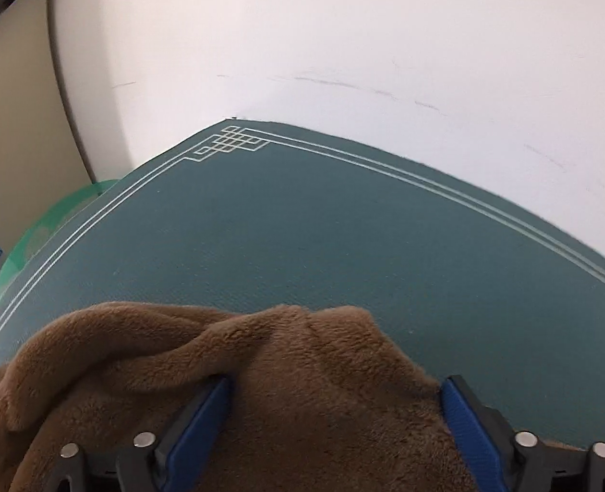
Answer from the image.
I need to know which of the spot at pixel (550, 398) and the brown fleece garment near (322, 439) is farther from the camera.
When the spot at pixel (550, 398) and the brown fleece garment near (322, 439) are compared by camera distance, the farther is the spot at pixel (550, 398).
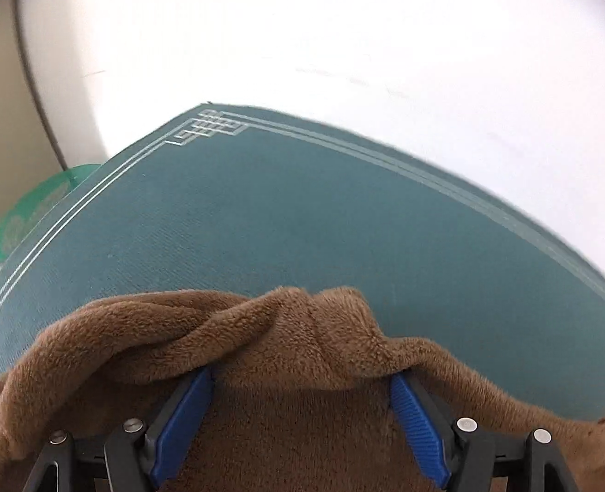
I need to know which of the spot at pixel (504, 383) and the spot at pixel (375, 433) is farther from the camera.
When the spot at pixel (504, 383) and the spot at pixel (375, 433) are compared by camera distance, the farther is the spot at pixel (504, 383).
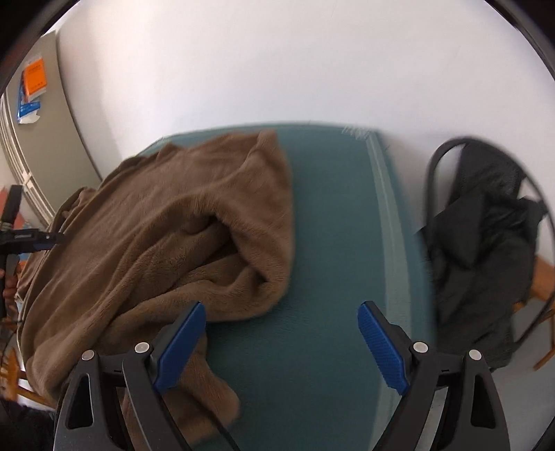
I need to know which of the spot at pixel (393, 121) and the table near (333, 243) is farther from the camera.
When the spot at pixel (393, 121) and the table near (333, 243) are compared by camera distance, the farther is the spot at pixel (393, 121).
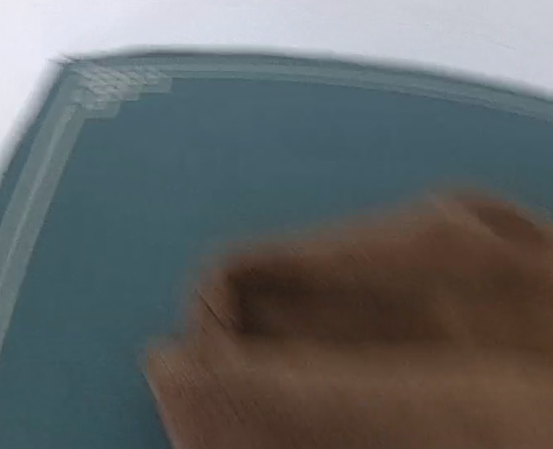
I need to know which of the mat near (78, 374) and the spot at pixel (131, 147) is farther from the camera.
When the mat near (78, 374) and the spot at pixel (131, 147) are compared by camera distance, the farther is the spot at pixel (131, 147).
